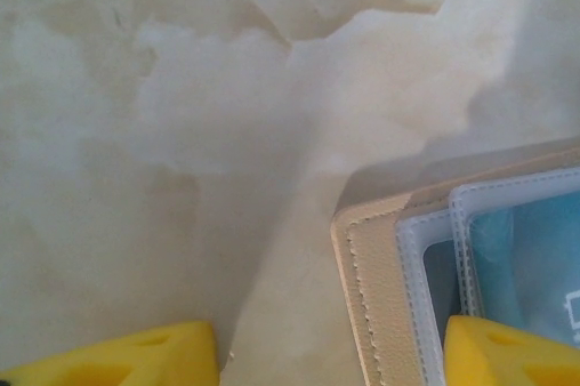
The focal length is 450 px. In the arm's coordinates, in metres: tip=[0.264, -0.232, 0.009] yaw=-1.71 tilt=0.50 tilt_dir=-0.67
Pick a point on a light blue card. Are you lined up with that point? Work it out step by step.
Light blue card: pixel (576, 272)
Where the gripper would land: (322, 330)
Error right in the image ≈ 0.055 m
Error up in the image ≈ 0.013 m
Image right, in the arm's axes = (cos(yaw), sin(yaw)) = (cos(-1.71), sin(-1.71)) = (-0.139, -0.990)
Image up, in the arm's axes = (-sin(yaw), cos(yaw)) = (0.990, -0.139)
Move = error right · image right + error up · image up = 0.055 · (-0.139, -0.990) + 0.013 · (0.990, -0.139) = (0.005, -0.056) m
Target = tip + move = (0.264, -0.232) + (0.005, -0.056) = (0.269, -0.288) m
Distance to move = √(0.005² + (-0.056)²) = 0.056 m
Lined up (within 0.02 m)? 0.056 ≥ 0.02, so no
